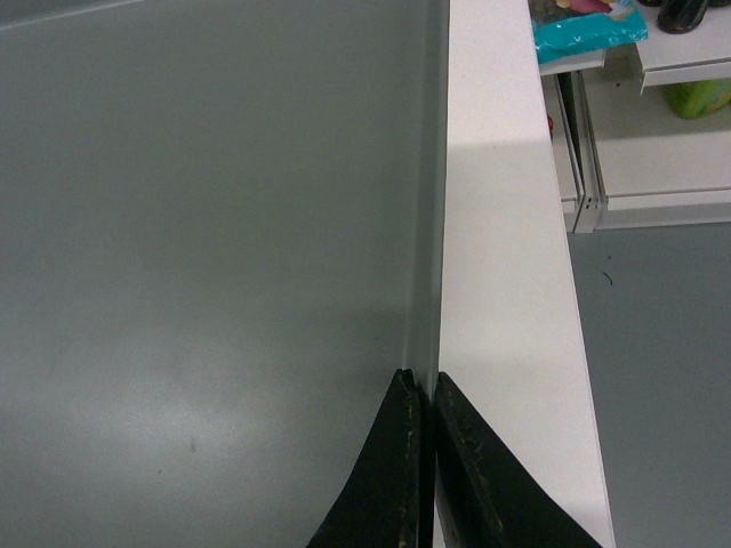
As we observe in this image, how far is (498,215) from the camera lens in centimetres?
29.2

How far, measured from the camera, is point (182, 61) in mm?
159

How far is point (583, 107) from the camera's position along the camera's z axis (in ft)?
3.141

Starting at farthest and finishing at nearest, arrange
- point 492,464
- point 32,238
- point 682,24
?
point 682,24, point 32,238, point 492,464

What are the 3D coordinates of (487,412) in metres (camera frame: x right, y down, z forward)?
(0.060, 0.069, 0.242)

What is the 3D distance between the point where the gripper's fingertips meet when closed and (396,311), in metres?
0.028

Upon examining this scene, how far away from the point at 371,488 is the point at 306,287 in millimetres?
64

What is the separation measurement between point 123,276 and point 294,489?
0.079 meters

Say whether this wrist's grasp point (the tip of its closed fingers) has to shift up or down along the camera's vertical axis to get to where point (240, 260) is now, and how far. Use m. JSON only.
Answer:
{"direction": "up", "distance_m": 0.029}

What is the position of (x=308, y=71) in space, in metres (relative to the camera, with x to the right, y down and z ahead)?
(-0.020, -0.065, 0.140)

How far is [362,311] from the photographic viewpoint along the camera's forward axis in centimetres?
11.7

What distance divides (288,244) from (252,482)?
2.36 inches

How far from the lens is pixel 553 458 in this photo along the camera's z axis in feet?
0.739

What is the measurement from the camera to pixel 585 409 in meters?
0.232

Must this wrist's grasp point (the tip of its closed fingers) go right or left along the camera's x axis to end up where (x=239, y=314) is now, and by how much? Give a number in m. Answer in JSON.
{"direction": "left", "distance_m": 0.045}

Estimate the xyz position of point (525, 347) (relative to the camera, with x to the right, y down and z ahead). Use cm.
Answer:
(8.4, 3.6, 25.2)

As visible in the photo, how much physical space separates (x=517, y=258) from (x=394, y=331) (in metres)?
0.179

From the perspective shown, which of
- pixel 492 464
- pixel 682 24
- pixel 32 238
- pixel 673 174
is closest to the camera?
pixel 492 464

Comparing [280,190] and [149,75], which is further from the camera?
[149,75]

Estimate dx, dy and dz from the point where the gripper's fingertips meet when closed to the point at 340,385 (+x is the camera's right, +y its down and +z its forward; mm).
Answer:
(-17, 2, 11)

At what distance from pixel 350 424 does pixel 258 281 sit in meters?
0.044

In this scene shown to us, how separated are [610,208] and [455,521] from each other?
0.926 meters

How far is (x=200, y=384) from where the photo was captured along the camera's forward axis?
119 millimetres

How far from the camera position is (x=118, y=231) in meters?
0.138

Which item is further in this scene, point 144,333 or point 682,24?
point 682,24

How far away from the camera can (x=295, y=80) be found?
141 mm

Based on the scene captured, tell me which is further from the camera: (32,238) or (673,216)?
(673,216)
